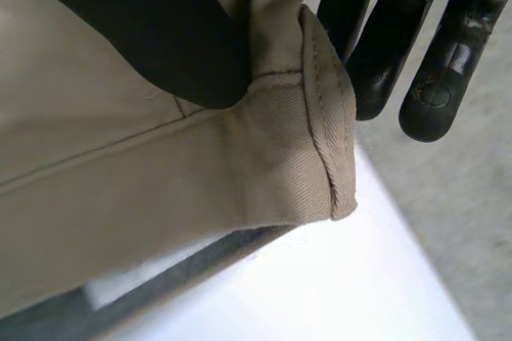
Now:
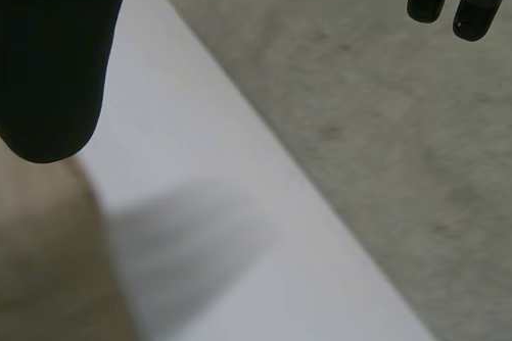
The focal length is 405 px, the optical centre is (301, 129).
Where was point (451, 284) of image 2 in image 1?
[502, 296]
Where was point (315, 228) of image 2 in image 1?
[380, 226]
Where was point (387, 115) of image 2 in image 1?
[463, 130]
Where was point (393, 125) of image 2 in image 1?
[468, 140]
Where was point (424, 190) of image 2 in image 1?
[489, 206]
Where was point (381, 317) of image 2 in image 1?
[432, 316]
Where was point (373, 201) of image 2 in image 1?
[437, 208]
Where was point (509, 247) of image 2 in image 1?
out of view
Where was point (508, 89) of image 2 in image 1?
out of view
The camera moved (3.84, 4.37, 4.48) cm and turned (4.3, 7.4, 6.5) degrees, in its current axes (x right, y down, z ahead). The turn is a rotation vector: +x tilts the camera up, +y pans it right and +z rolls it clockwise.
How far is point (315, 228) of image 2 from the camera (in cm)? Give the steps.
Same point in image 1: (380, 226)
Lens distortion: small
With the camera's turn undone = (380, 226) rotated by (-4.3, -7.4, -6.5) degrees = (340, 250)
Parallax in x = 340 - 315 = 25 px
Pixels from centre = 340 - 301 = 39 px
Depth = (focal length * move right - pixels from centre * move ahead) / parallax = (405 * 3.84 - 39 * 4.48) / 25 = (1555.2 - 174.72) / 25 = 1380.48 / 25 = 55.2 cm
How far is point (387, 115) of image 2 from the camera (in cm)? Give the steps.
Same point in image 1: (463, 130)
Lens distortion: small
With the camera's turn undone = (463, 130) rotated by (-4.3, -7.4, -6.5) degrees = (406, 145)
Parallax in y = 145 - 115 = 30 px
Pixels from centre = 145 - 129 = 16 px
Depth = (focal length * move down - pixels from centre * move ahead) / parallax = (405 * 4.37 - 16 * 4.48) / 30 = (1769.85 - 71.68) / 30 = 1698.17 / 30 = 56.6 cm
